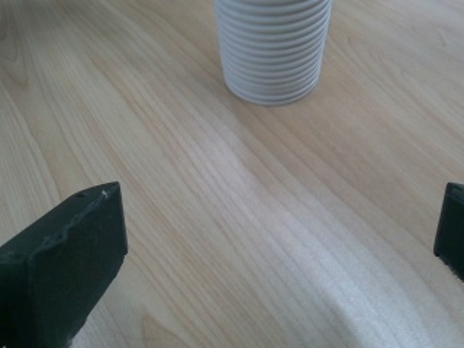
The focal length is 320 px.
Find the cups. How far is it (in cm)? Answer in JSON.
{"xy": [273, 50], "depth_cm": 18.2}
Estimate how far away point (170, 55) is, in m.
0.259
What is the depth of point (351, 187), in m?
0.185
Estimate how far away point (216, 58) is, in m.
0.254
